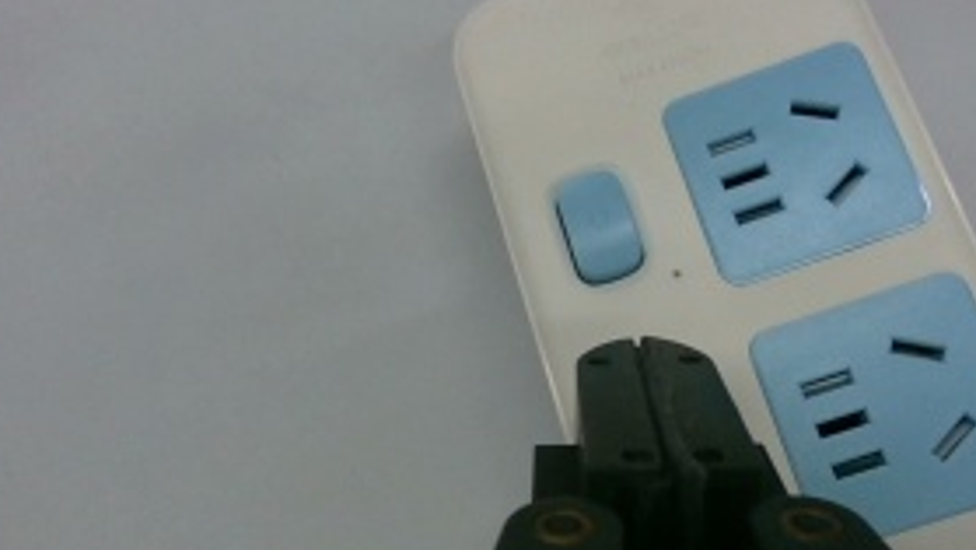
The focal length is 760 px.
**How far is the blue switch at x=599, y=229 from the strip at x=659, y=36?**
About 3.7 cm

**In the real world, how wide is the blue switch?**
About 1.1 cm

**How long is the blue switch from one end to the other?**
About 1.9 cm

